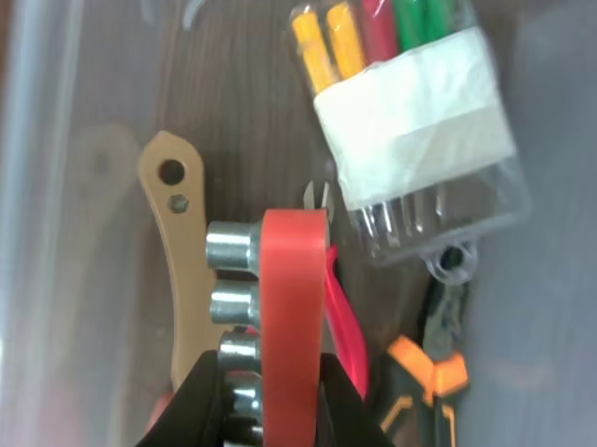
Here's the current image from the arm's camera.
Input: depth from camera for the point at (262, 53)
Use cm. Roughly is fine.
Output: 19 centimeters
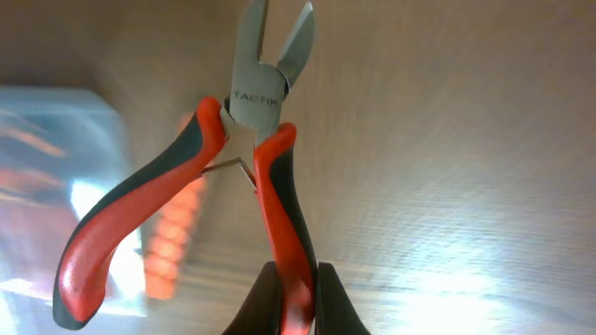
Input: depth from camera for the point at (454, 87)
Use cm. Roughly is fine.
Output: 16 centimeters
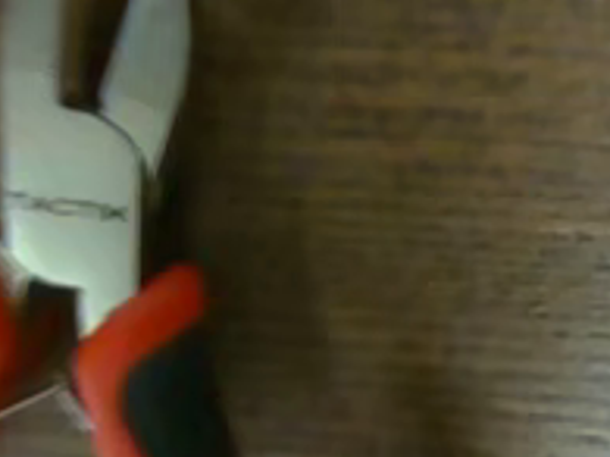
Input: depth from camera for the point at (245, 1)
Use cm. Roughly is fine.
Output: 9 centimeters
